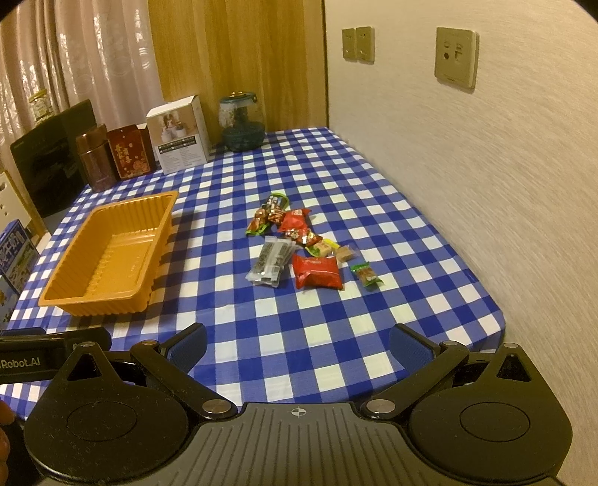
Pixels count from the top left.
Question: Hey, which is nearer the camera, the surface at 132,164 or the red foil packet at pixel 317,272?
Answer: It looks like the red foil packet at pixel 317,272 is nearer.

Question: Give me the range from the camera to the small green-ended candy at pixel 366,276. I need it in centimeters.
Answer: Estimated at 37 centimeters.

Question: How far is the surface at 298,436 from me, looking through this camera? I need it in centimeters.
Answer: It's 5 centimeters away.

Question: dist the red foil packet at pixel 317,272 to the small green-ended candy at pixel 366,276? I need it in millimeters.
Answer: About 67 millimeters.

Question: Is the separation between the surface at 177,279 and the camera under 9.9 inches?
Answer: no

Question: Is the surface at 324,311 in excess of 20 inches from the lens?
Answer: no

